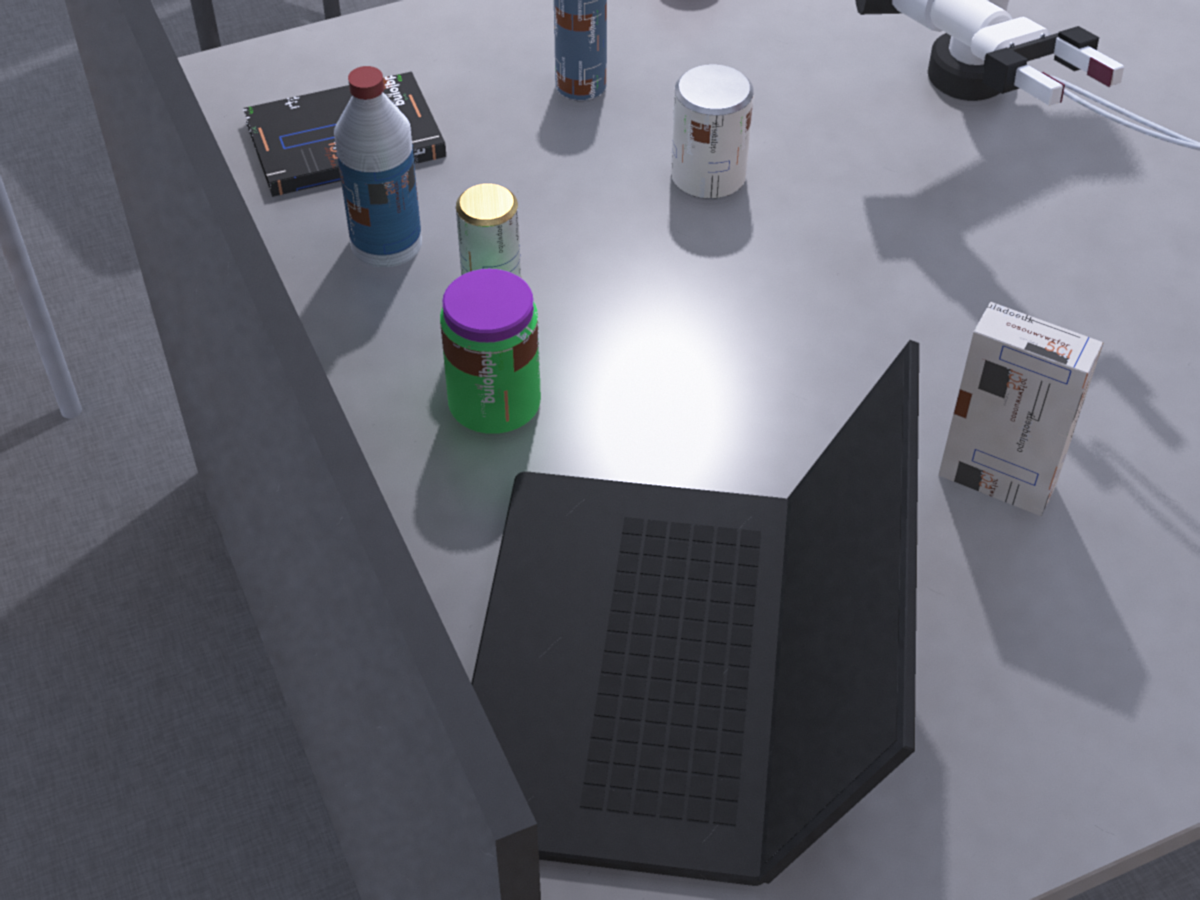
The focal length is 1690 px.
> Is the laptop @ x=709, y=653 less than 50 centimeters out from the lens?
No
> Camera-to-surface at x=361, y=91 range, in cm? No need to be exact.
144
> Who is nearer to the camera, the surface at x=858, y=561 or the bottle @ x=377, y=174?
surface at x=858, y=561
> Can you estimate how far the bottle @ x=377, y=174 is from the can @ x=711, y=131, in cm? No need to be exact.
32
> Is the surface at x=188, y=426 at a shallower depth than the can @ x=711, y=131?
No
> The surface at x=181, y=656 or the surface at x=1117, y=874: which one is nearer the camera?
surface at x=1117, y=874
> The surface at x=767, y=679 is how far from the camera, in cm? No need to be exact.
127
